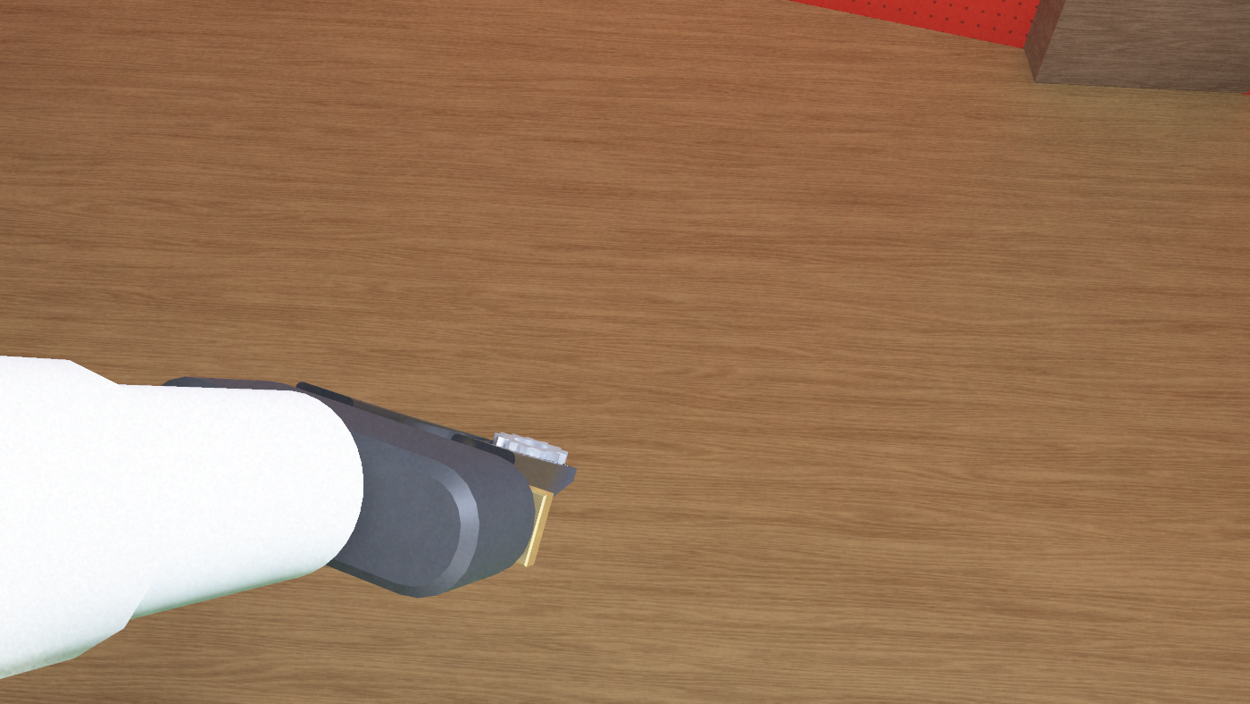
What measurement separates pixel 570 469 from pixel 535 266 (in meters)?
1.42

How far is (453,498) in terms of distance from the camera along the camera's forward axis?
229mm

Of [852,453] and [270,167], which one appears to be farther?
[270,167]

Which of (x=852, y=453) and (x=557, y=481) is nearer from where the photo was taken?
(x=557, y=481)

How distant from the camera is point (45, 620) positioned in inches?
5.97

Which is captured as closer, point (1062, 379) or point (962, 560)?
point (962, 560)

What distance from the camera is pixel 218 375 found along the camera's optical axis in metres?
1.60

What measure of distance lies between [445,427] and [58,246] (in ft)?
5.53

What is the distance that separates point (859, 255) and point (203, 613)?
1.14 metres

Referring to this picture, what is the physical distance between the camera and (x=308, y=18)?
220.1cm

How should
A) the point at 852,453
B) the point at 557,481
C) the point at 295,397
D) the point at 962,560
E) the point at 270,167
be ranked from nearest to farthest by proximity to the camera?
the point at 295,397, the point at 557,481, the point at 962,560, the point at 852,453, the point at 270,167

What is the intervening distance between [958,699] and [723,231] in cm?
85.1

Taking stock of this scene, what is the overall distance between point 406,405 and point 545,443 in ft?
4.01

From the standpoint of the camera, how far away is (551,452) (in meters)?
0.37

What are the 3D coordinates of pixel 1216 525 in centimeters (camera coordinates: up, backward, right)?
(-24.0, -146.8, 81.7)

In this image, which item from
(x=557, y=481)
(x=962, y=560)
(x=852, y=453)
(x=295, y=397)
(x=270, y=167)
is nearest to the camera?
(x=295, y=397)

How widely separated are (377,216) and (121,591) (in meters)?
1.72

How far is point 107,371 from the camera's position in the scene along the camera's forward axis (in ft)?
5.25

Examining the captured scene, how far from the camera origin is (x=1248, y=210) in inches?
74.16

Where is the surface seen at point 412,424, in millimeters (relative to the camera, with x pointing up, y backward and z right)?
(-22, -322, -64)

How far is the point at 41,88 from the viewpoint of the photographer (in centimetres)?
203.4

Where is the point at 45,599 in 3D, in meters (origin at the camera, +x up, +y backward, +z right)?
(-0.035, -0.149, -0.081)

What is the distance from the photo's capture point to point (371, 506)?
9.24 inches
